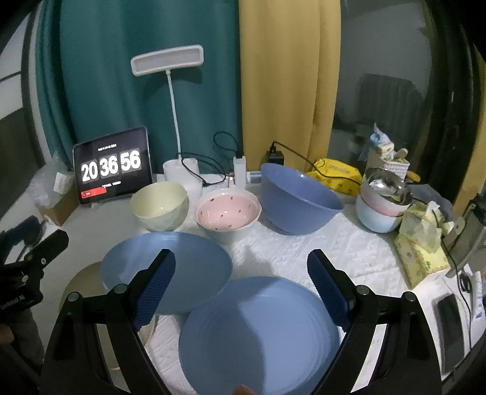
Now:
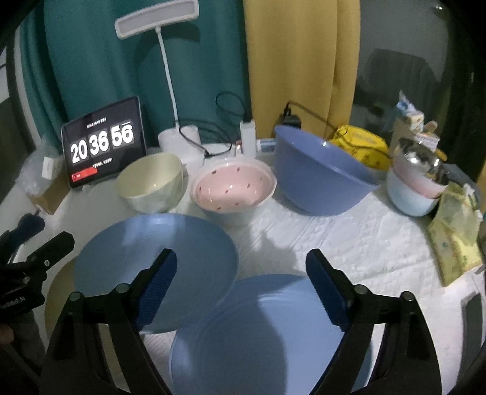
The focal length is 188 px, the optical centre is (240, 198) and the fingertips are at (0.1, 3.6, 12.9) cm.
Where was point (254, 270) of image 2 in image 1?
[244, 275]
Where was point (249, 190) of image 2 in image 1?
[240, 215]
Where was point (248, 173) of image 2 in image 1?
[239, 202]
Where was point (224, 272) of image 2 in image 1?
[221, 274]
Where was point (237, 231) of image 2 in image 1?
[231, 247]
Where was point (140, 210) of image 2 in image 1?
[151, 229]
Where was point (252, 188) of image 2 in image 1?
[242, 213]
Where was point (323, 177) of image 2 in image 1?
[299, 205]
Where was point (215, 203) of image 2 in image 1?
[213, 224]
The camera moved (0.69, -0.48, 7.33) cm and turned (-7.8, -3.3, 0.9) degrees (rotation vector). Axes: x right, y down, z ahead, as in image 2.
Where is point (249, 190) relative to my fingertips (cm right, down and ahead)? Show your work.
Match in image 1: (240, 215)
Lens distortion: small
Without the rotation = (240, 215) rotated by (7.8, 3.3, -0.9) degrees = (251, 189)
Shift in x = 251 − 249 = 2 px, too small to triangulate
Depth ≈ 30.4 cm
Right of the camera = (x − centre x) × depth ÷ focal length = (249 − 240) × 30.4 ÷ 188 = 1.5 cm
Down from the camera = (y − centre y) × depth ÷ focal length = (190 − 198) × 30.4 ÷ 188 = -1.3 cm
From the fingertips = (right, down, depth) − fingertips = (1.5, -1.3, 30.4) − (0.1, 3.6, 12.9) = (1.4, -4.9, 17.5) cm
Would the fingertips close on that exact spot? no
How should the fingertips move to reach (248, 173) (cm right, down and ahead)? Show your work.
Match in image 1: (239, 202)
Lens distortion: small
Without the rotation = (239, 202) rotated by (7.8, 3.3, -0.9) degrees = (250, 176)
Shift in y = 176 − 173 = 3 px, too small to triangulate
Depth ≈ 29.6 cm
Right of the camera = (x − centre x) × depth ÷ focal length = (248 − 240) × 29.6 ÷ 188 = 1.3 cm
Down from the camera = (y − centre y) × depth ÷ focal length = (173 − 198) × 29.6 ÷ 188 = -3.9 cm
From the fingertips = (right, down, depth) − fingertips = (1.3, -3.9, 29.6) − (0.1, 3.6, 12.9) = (1.2, -7.5, 16.7) cm
Would the fingertips close on that exact spot? no
